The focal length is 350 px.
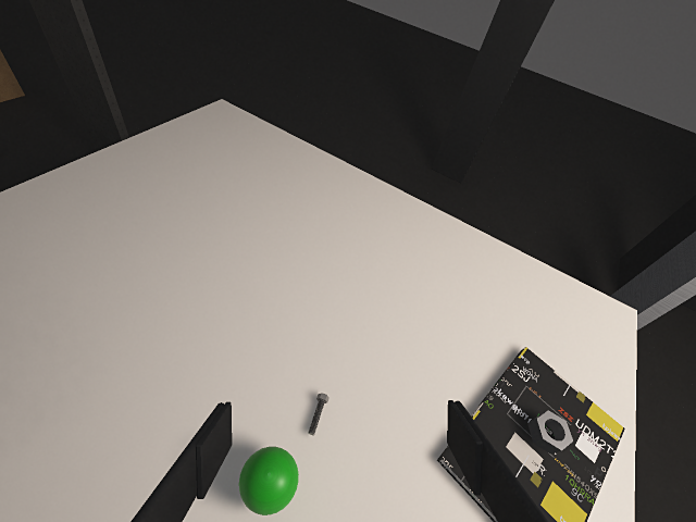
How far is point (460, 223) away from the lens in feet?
2.236

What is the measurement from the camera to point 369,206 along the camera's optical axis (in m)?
0.670

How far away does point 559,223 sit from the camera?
205.8 cm

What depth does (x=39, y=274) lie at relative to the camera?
0.467m

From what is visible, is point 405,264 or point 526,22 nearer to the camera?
point 405,264

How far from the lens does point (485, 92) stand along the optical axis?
5.831 feet

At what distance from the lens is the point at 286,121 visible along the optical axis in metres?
2.281

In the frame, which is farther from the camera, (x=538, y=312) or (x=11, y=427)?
(x=538, y=312)

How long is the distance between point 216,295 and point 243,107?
216.3 cm

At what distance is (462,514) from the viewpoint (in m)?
0.372

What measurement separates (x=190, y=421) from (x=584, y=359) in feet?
1.803

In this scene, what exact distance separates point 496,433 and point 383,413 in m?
0.138

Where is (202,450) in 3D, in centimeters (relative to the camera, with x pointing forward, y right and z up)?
(11.2, -4.7, -6.1)

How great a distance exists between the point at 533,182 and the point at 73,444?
2564 millimetres

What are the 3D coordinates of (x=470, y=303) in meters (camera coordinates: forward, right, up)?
(0.557, 0.196, -0.069)

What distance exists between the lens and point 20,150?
5.595 ft

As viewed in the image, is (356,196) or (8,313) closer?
(8,313)
